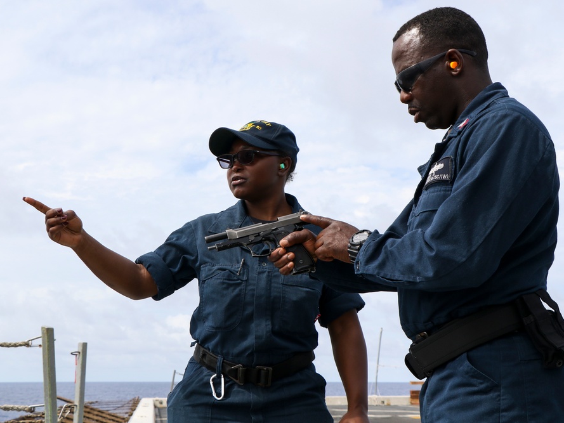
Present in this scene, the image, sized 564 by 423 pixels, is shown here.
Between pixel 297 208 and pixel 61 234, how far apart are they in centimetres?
144

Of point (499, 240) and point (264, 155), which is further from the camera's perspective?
point (264, 155)

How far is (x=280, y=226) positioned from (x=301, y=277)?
480 mm

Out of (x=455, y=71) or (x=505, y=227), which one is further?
(x=455, y=71)

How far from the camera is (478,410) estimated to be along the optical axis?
2052 millimetres

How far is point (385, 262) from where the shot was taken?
219 centimetres

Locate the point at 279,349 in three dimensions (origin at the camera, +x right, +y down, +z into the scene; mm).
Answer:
(-14, 730, 3391)

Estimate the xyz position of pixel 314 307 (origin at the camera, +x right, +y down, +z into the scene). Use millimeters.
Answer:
(182, 528, 3544)

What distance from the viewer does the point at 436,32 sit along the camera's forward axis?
2.53m

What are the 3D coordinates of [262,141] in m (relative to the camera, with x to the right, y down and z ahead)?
(-0.11, -0.42, 3.84)

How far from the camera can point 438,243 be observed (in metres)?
2.03

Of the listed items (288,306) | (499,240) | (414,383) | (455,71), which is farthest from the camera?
(414,383)

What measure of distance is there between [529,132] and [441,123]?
1.54ft

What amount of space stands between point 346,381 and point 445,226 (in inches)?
75.6

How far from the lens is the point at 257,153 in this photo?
151 inches

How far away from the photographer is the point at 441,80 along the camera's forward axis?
248 centimetres

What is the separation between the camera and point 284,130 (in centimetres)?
400

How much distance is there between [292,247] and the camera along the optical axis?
2749 mm

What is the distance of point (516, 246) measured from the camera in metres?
2.17

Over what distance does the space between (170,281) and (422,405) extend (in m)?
1.85

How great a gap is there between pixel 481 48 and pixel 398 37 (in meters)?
0.34

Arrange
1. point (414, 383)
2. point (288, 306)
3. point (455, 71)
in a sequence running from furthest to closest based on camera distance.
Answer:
1. point (414, 383)
2. point (288, 306)
3. point (455, 71)
